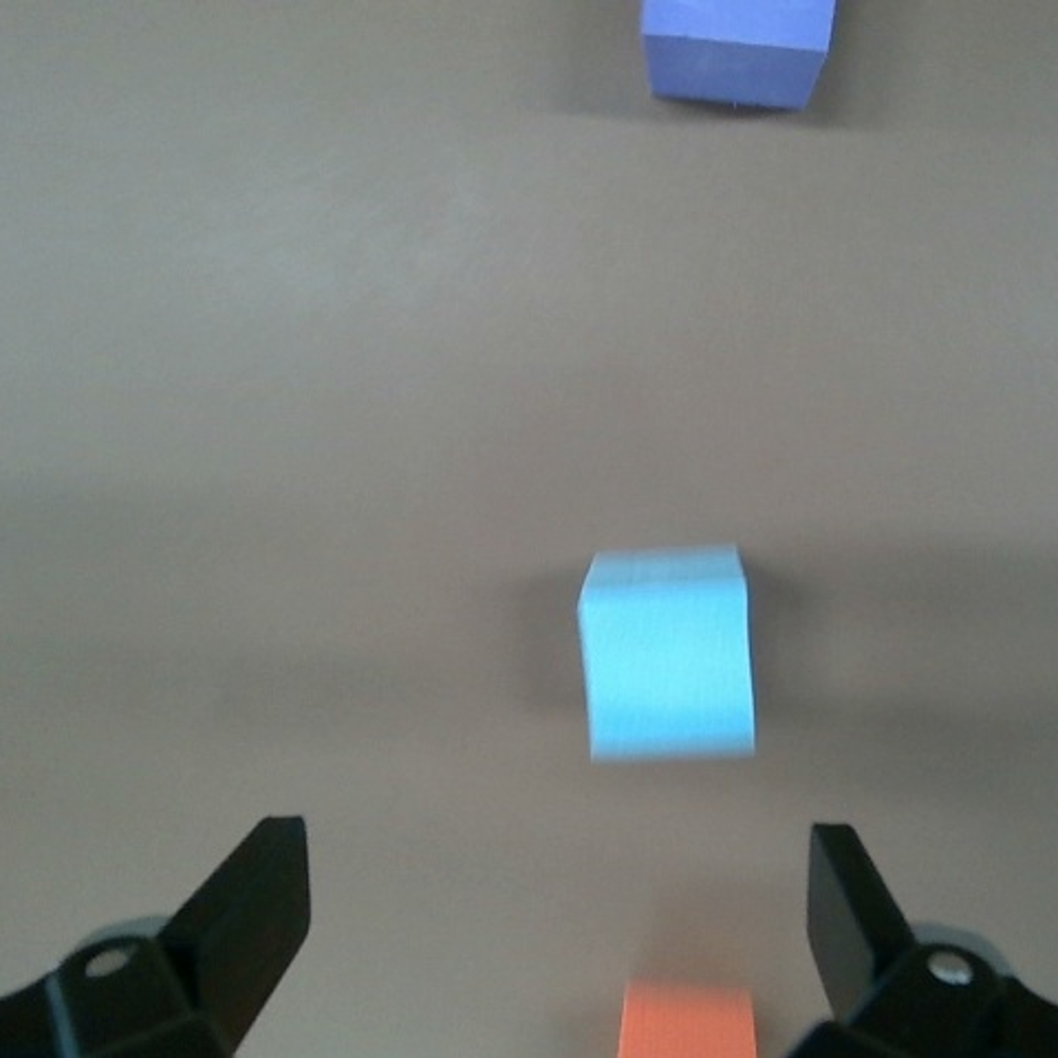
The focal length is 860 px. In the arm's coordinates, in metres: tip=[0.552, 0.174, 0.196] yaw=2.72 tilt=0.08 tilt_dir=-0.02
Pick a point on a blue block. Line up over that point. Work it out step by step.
Blue block: at (666, 653)
Going straight down, the gripper lands at: (619, 643)
Error right in the image ~ 0.016 m
Error up in the image ~ -0.004 m
Image right, in the arm's axes = (cos(yaw), sin(yaw)) = (cos(2.72), sin(2.72)) = (-0.912, 0.409)
Image up, in the arm's axes = (-sin(yaw), cos(yaw)) = (-0.409, -0.912)
Move = error right * image right + error up * image up = 0.016 * (-0.912, 0.409) + (-0.004) * (-0.409, -0.912) = (-0.013, 0.010) m
Target = tip + move = (0.552, 0.174) + (-0.013, 0.010) = (0.539, 0.184) m
Length of the move = sqrt((-0.013)**2 + 0.010**2) = 0.016 m
Lined up already (within 0.02 m)? 0.016 < 0.02, so yes
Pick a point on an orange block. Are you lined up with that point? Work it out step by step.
Orange block: at (688, 1023)
Going straight down, the gripper lands at: (619, 643)
Error right in the image ~ 0.024 m
Error up in the image ~ -0.191 m
Image right, in the arm's axes = (cos(yaw), sin(yaw)) = (cos(2.72), sin(2.72)) = (-0.912, 0.409)
Image up, in the arm's axes = (-sin(yaw), cos(yaw)) = (-0.409, -0.912)
Move = error right * image right + error up * image up = 0.024 * (-0.912, 0.409) + (-0.191) * (-0.409, -0.912) = (0.056, 0.184) m
Target = tip + move = (0.552, 0.174) + (0.056, 0.184) = (0.608, 0.358) m
Length of the move = sqrt(0.056**2 + 0.184**2) = 0.192 m
Lined up (within 0.02 m)? 0.192 >= 0.02, so no
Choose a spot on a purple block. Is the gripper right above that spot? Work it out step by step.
Purple block: at (735, 49)
Going straight down, the gripper lands at: (619, 643)
Error right in the image ~ 0.040 m
Error up in the image ~ 0.195 m
Image right, in the arm's axes = (cos(yaw), sin(yaw)) = (cos(2.72), sin(2.72)) = (-0.912, 0.409)
Image up, in the arm's axes = (-sin(yaw), cos(yaw)) = (-0.409, -0.912)
Move = error right * image right + error up * image up = 0.040 * (-0.912, 0.409) + 0.195 * (-0.409, -0.912) = (-0.116, -0.161) m
Target = tip + move = (0.552, 0.174) + (-0.116, -0.161) = (0.436, 0.013) m
Length of the move = sqrt((-0.116)**2 + (-0.161)**2) = 0.198 m
Lined up (within 0.02 m)? 0.198 >= 0.02, so no
